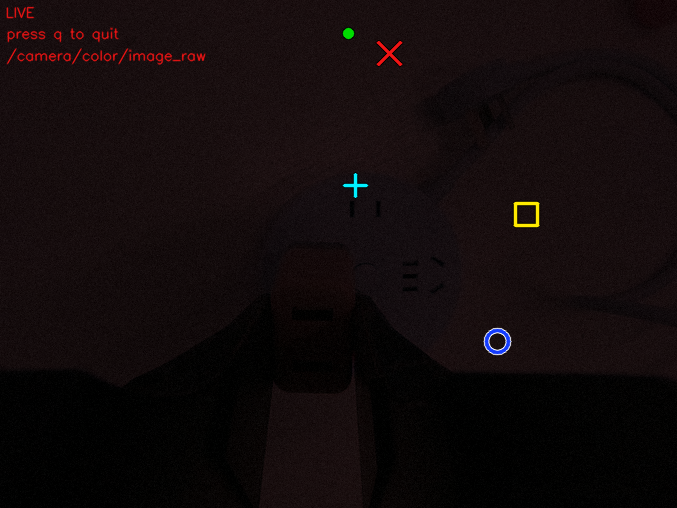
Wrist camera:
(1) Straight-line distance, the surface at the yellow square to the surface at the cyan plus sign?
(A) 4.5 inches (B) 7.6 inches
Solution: (A)
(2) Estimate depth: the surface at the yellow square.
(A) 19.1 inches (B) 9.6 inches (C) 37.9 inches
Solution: (B)
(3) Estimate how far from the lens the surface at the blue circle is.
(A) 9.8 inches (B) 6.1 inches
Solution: (A)
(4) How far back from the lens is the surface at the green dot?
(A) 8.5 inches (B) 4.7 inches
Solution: (A)
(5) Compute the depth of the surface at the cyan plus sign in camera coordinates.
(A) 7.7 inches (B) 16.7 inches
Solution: (A)
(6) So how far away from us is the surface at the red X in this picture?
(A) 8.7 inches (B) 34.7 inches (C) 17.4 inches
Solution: (A)
